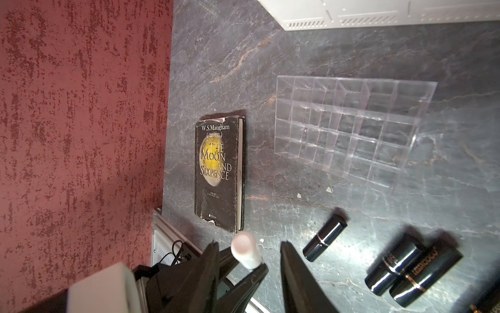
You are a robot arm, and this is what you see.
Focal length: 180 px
Prompt: Horizontal direction for moving the dark book to the organizer at pixel 348,123? (left/right)
Response: right

Prompt: To get to the dark book, does the organizer at pixel 348,123 need to travel up or down in the frame?
Response: down

Prompt: If the camera-carrying gripper advances 10 cm, do the fingertips travel past the point even with the organizer at pixel 348,123?
Response: no

Prompt: Seen from the camera, does the dark book appear farther or closer than the organizer at pixel 348,123?
Response: farther

